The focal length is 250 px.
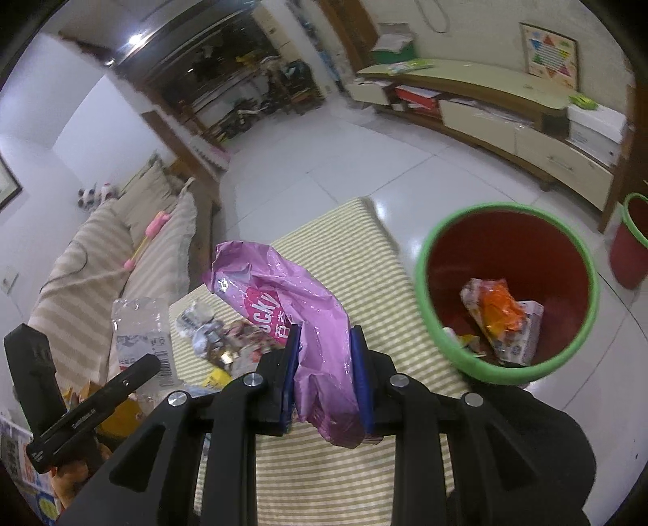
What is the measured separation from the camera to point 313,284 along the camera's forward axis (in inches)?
5.76

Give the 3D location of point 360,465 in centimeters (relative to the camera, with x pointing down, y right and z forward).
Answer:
(21.0, 4.0, 21.0)

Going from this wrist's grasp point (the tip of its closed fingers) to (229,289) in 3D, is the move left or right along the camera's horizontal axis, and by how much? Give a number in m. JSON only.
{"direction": "left", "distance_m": 0.060}

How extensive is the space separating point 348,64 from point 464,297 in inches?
108.21

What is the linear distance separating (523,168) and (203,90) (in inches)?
180.40

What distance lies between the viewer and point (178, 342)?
0.47 metres

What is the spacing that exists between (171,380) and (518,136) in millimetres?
1251

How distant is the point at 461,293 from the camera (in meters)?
0.39

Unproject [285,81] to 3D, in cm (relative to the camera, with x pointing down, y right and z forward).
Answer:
(-224.1, -45.4, 225.1)

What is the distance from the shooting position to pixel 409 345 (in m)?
0.27

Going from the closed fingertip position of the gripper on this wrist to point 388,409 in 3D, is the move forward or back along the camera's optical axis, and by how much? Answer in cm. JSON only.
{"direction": "back", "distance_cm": 6.1}

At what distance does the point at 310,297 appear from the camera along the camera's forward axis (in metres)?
0.14

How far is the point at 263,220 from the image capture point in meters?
1.48

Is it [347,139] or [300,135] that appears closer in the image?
[347,139]

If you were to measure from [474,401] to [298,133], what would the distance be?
259.2cm

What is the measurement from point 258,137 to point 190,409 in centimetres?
344.4

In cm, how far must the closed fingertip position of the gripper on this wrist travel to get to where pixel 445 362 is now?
18.1

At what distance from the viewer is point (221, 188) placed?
227.1 cm

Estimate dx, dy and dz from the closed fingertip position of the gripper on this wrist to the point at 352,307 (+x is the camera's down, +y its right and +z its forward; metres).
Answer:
(0.010, 0.038, 0.203)

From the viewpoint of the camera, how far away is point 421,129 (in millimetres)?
1311

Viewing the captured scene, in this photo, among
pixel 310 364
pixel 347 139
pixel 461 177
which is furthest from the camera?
pixel 347 139

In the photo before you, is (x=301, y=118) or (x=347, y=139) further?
(x=301, y=118)

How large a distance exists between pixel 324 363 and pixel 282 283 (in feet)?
0.18

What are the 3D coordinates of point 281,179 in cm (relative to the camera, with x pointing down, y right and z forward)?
(-68.6, -31.3, 171.0)

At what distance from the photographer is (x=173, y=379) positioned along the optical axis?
0.573ft

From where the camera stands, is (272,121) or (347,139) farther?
(272,121)

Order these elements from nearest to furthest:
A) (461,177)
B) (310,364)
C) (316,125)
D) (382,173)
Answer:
(310,364) → (461,177) → (382,173) → (316,125)
